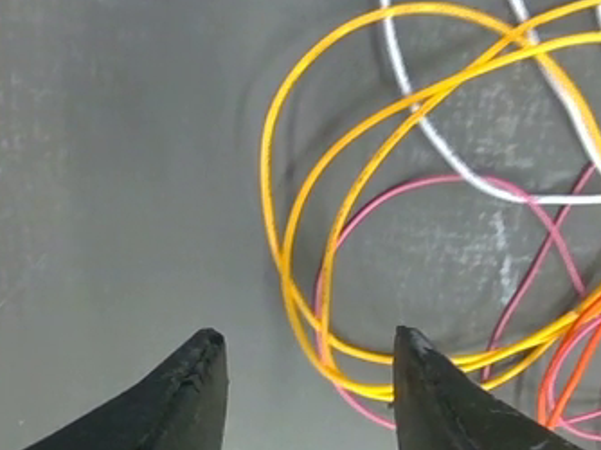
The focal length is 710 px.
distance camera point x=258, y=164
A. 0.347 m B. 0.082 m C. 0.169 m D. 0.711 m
C.
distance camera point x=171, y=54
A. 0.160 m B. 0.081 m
A.
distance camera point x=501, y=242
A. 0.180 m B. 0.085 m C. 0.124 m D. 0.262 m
A.
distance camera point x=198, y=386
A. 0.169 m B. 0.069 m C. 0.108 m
C.
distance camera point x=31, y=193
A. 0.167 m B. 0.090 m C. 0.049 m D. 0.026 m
A.
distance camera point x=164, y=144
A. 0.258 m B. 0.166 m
B.
